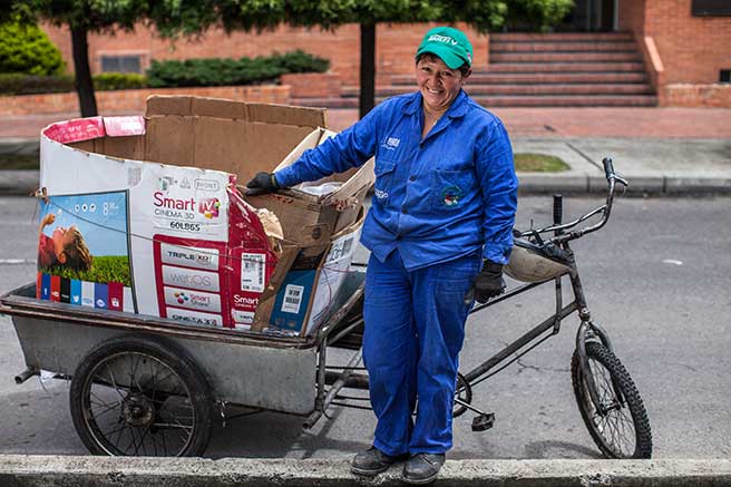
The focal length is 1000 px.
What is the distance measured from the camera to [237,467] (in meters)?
4.15

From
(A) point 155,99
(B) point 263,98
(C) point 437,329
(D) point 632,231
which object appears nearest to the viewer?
(C) point 437,329

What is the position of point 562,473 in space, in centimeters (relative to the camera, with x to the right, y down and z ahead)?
(81, 94, 411)

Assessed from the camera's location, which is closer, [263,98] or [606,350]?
[606,350]

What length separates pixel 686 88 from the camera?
62.4ft

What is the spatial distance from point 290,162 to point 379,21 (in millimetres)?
8149

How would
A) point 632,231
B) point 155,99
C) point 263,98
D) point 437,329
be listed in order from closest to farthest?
point 437,329
point 155,99
point 632,231
point 263,98

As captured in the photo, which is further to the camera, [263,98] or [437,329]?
[263,98]

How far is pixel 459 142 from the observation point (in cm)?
384

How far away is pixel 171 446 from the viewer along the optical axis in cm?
471

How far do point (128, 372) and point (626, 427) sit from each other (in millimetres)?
2238

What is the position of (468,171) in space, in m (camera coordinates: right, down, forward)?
(0.40, -0.28, 3.86)

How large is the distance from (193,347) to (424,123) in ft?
4.56

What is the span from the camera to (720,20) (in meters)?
19.7

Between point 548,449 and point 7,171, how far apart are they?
9554 millimetres

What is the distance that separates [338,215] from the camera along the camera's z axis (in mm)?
4375

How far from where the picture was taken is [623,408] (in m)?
4.44

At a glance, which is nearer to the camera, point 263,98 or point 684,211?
point 684,211

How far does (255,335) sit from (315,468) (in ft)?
1.98

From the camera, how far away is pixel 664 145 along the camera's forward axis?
14.6 m

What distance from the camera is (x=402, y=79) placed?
1972cm

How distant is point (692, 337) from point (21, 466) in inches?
168

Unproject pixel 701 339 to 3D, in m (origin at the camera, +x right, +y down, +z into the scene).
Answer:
(2.17, 0.62, 6.45)
